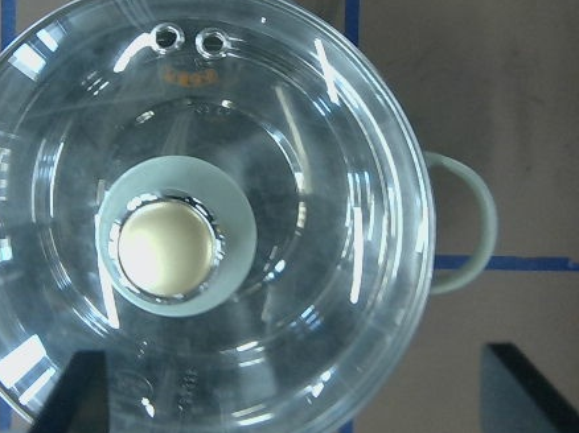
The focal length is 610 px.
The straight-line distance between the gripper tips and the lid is 10.0 centimeters.
